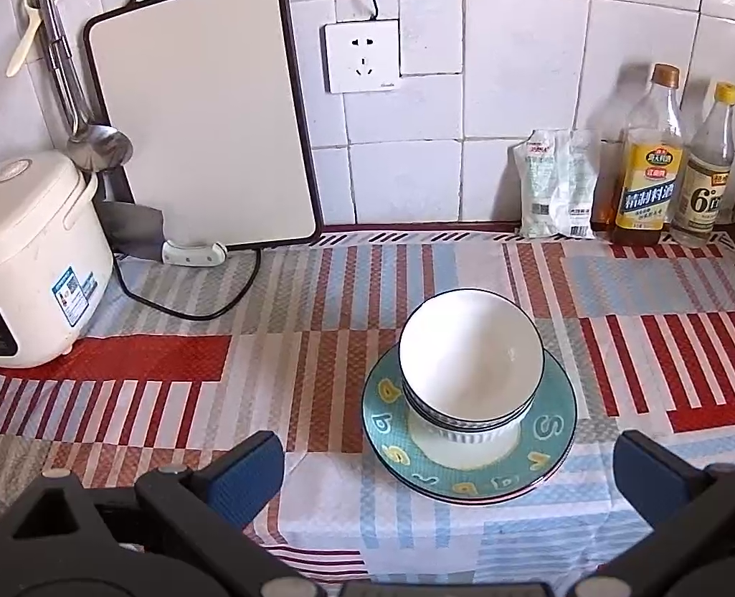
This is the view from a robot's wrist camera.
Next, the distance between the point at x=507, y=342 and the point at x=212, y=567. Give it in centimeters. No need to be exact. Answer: 41 centimetres
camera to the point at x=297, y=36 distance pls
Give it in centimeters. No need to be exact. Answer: 59 centimetres
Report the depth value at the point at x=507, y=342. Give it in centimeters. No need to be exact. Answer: 45 centimetres
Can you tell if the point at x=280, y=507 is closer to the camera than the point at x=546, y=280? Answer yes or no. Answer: Yes
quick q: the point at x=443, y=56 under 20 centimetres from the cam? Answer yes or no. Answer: No
